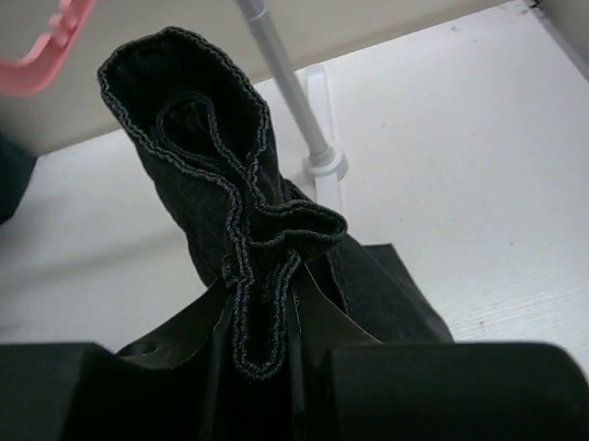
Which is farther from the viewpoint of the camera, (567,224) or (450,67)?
(450,67)

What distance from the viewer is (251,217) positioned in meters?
0.124

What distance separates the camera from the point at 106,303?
0.584m

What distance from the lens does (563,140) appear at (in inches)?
20.73

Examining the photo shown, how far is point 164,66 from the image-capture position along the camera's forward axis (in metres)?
0.138

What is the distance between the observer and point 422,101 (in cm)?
61.1

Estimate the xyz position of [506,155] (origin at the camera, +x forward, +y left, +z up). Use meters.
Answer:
(0.535, -0.261, 0.080)

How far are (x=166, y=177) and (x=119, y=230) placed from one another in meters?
0.549

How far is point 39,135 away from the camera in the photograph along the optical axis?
0.761 metres

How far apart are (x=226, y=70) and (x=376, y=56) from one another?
1.985ft

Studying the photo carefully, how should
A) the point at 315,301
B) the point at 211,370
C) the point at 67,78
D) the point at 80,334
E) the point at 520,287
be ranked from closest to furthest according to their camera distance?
the point at 211,370 → the point at 315,301 → the point at 520,287 → the point at 80,334 → the point at 67,78

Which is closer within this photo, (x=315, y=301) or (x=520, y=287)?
(x=315, y=301)

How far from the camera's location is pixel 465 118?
1.897 feet

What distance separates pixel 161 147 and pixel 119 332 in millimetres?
487

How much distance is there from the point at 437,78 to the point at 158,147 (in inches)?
22.83

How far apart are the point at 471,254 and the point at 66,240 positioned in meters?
0.580

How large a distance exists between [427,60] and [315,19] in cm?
18.2

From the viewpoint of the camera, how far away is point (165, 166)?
0.445 ft

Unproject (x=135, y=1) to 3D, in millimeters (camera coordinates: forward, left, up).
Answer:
(597, 226, 311)

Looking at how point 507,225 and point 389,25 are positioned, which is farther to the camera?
point 389,25

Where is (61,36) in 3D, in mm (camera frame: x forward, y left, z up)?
(232, 129, 102)

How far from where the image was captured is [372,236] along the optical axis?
1.731 ft

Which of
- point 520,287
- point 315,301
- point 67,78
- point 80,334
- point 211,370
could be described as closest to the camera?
point 211,370
